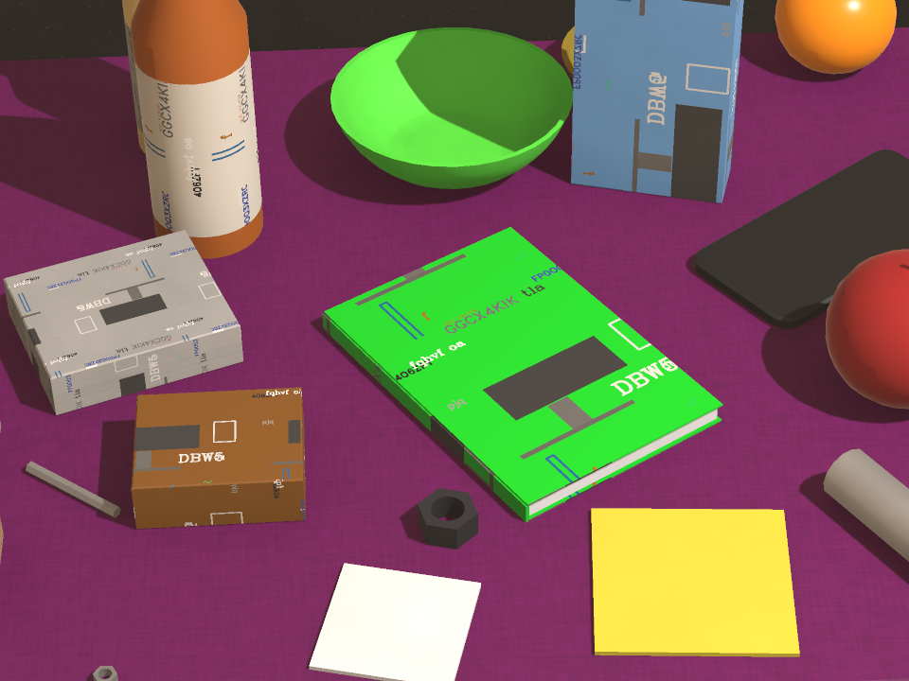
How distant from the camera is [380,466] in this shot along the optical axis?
3.979ft

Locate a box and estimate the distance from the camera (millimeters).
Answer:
(219,458), 1178 millimeters

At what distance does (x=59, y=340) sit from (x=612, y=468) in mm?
289

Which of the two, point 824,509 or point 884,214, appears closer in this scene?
point 824,509

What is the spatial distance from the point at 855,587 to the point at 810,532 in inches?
1.59

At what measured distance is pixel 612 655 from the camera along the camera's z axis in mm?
1116

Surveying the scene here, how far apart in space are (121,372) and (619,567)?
10.90 inches

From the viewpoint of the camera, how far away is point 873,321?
1.196 meters

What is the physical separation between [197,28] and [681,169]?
0.287m

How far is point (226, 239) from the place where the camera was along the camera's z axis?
4.377 feet

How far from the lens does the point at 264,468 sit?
1.172m

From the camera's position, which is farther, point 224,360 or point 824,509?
point 224,360

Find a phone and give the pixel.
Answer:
[812,241]

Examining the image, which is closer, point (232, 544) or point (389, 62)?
point (232, 544)

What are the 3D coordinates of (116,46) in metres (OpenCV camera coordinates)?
(-0.231, -0.201, 1.684)

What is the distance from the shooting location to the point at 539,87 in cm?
141.4

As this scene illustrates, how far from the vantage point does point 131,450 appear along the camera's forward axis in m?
1.224

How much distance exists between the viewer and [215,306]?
4.160 ft

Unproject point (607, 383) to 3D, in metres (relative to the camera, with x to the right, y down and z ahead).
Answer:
(0.077, 0.022, 1.240)
